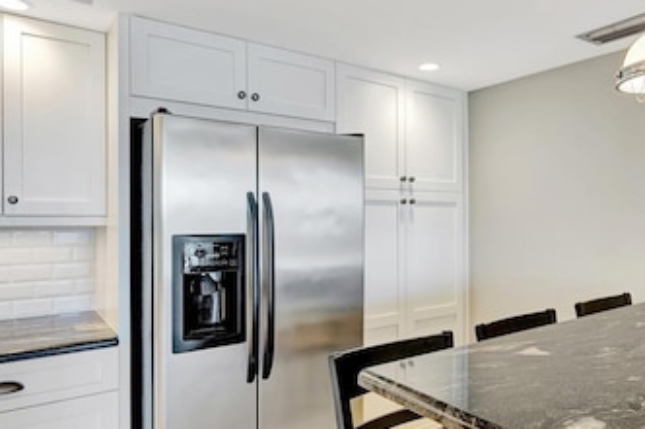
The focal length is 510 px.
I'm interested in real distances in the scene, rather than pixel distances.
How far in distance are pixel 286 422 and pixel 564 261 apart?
1.79 metres

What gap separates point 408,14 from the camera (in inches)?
84.4

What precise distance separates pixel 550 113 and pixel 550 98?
0.09m

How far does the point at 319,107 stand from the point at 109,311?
1402 mm

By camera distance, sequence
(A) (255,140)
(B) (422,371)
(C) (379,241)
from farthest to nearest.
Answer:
1. (C) (379,241)
2. (A) (255,140)
3. (B) (422,371)

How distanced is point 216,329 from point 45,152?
3.35 ft

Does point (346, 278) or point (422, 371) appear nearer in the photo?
point (422, 371)

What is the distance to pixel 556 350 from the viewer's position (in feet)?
3.99

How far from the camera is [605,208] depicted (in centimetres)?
264

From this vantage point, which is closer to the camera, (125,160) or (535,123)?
(125,160)

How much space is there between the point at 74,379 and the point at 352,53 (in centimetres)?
194

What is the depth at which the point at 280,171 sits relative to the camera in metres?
2.17

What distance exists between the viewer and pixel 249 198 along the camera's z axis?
210 centimetres

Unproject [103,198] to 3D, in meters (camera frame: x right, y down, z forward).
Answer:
(-0.94, -0.07, 2.33)

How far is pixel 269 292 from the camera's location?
2114 millimetres

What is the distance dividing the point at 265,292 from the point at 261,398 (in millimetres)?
435

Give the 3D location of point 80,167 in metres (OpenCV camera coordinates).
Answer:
(-1.01, -0.20, 2.28)

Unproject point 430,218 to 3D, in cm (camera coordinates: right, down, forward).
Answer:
(70, 2, 322)

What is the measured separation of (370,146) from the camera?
2.92 m

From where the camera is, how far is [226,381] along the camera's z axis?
2050 mm

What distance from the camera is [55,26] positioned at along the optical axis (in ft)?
7.40

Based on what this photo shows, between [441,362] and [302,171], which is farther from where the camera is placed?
[302,171]

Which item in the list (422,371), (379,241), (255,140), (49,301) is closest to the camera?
(422,371)
